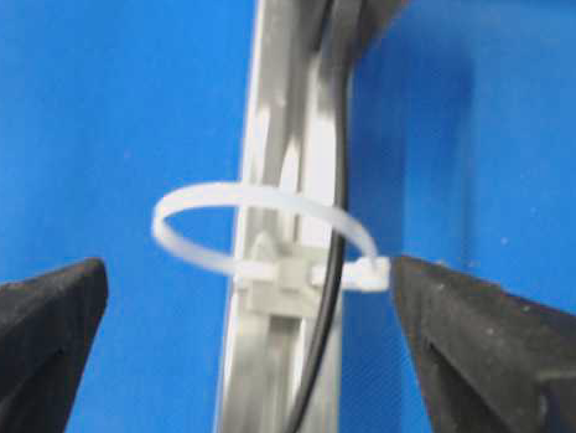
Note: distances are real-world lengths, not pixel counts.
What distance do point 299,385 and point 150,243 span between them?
67mm

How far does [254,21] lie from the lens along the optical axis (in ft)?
0.91

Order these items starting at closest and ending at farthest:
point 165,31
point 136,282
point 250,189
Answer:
1. point 250,189
2. point 136,282
3. point 165,31

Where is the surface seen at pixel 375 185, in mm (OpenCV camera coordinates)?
(28, -10, 255)

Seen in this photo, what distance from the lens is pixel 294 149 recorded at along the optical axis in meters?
0.23

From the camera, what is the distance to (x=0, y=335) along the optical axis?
0.334 feet

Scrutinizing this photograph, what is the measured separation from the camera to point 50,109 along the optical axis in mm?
255

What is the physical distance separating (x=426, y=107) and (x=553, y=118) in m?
0.04

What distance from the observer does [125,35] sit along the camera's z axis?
270 mm

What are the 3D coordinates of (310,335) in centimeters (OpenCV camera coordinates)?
(0.6, 3.1, 20.8)

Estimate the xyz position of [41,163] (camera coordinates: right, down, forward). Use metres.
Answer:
(-0.076, -0.016, 0.247)

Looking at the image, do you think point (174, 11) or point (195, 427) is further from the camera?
point (174, 11)

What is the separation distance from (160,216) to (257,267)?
0.117 ft

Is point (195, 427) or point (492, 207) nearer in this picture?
point (195, 427)

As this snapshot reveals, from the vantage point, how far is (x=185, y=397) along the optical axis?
8.69 inches

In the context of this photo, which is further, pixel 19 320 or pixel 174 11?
pixel 174 11

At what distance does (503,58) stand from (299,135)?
0.09 m

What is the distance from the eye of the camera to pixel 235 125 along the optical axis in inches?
10.21

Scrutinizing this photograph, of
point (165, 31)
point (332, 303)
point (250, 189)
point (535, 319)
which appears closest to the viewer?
point (535, 319)

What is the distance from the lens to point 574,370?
0.293ft

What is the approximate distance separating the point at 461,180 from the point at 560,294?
0.05 m

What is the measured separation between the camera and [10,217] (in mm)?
238

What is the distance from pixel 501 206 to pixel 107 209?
0.402ft
